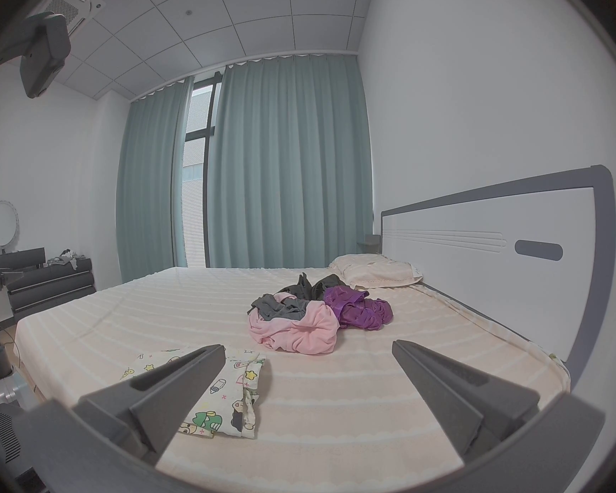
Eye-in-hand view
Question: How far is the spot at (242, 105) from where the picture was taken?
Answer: It's about 170.4 centimeters away.

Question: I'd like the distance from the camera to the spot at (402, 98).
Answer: I'd say 94.7 centimeters.

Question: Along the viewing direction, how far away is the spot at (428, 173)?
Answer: It's 81.4 centimeters away.

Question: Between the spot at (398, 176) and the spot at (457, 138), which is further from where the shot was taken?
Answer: The spot at (398, 176) is the farther one.

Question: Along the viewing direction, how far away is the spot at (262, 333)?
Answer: That's 48.6 centimeters.

